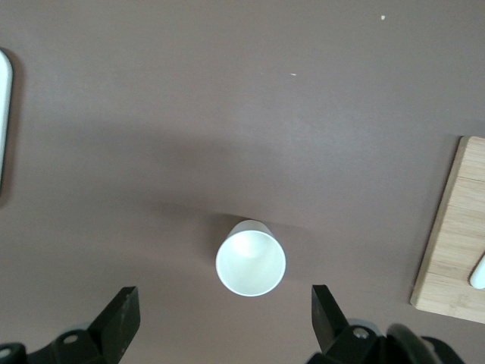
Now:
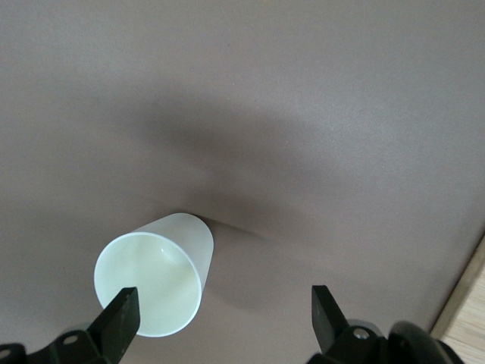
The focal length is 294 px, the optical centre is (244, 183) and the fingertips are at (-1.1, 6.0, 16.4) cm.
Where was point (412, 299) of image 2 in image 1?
[403, 253]
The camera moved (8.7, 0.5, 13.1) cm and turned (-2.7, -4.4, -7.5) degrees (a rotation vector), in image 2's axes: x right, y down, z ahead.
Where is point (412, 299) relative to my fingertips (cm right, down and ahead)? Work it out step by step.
In image 1: (403, 253)
Lens distortion: small
With the camera's turn undone = (403, 253) rotated by (2.7, 4.4, 7.5) degrees = (421, 264)
Shift in y = 264 - 299 = -35 px
Pixels from centre = 264 - 183 = 81 px
Depth = (focal length * move down - pixels from centre * move ahead) / shift = (294 * 0.5 - 81 * 13.1) / (-35) = (147 - 1061.1) / (-35) = -914.1 / (-35) = 26.1 cm
Right of the camera: about 15.1 cm
Down from the camera: about 10.4 cm
Offset = (right, down, depth) - fingertips = (15.1, 10.4, 26.1) - (-1.1, 6.0, 16.4) = (16.2, 4.4, 9.7) cm
Would the fingertips close on that exact spot? no
